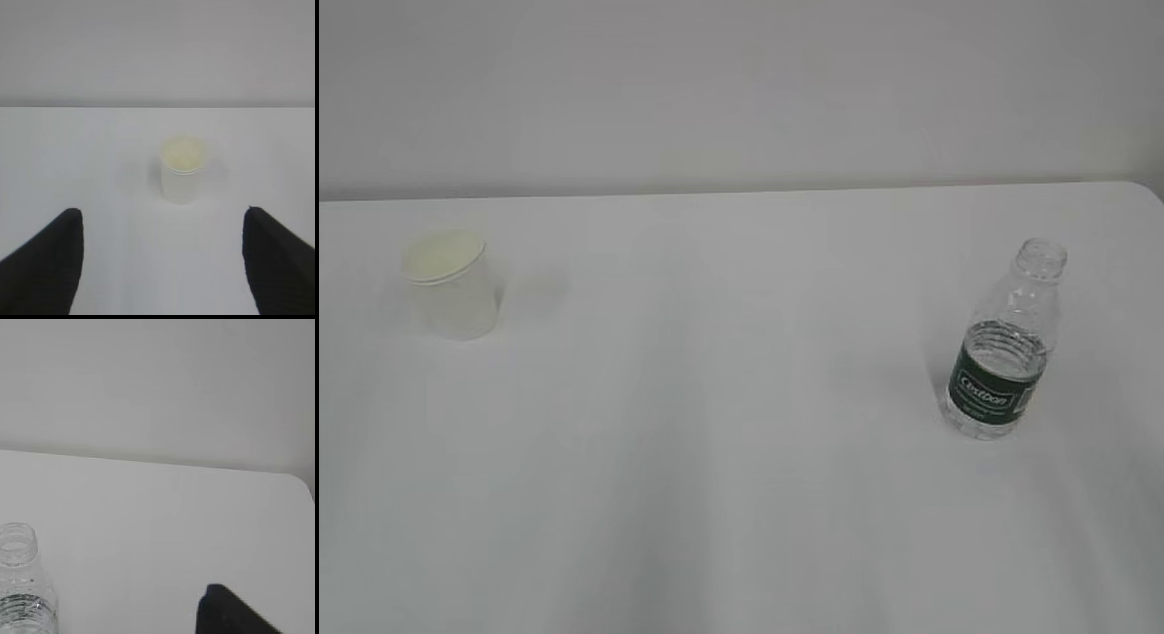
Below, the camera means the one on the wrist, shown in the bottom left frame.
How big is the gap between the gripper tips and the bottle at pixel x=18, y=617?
22.7 centimetres
